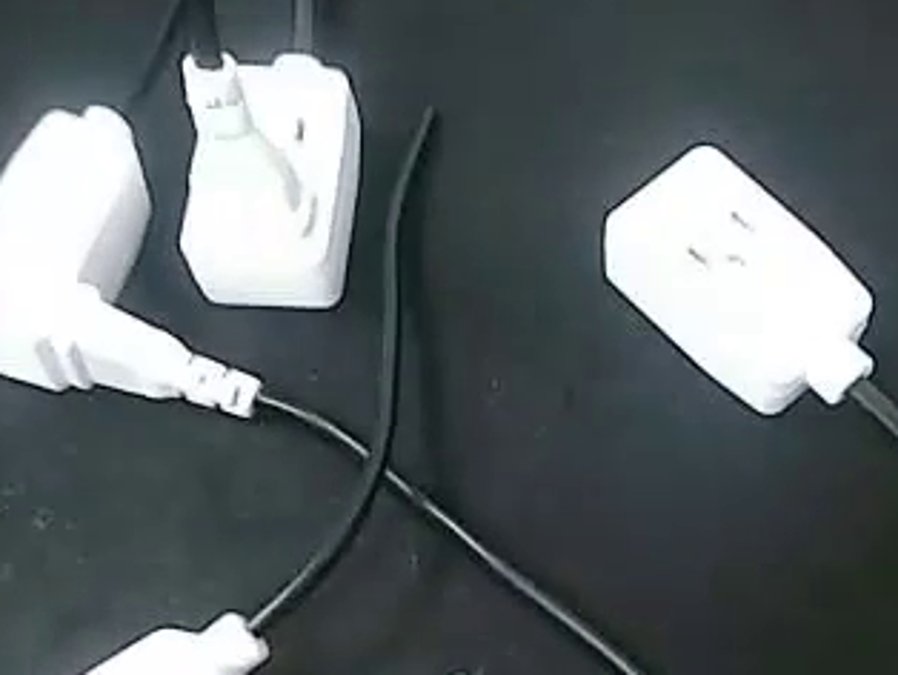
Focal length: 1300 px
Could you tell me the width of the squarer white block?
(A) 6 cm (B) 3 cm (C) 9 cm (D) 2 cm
(B)
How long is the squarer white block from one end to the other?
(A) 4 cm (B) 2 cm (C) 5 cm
(C)
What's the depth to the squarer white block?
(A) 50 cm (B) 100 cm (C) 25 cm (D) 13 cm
(C)
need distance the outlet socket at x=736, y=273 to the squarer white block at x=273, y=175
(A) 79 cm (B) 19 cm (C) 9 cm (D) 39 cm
(C)
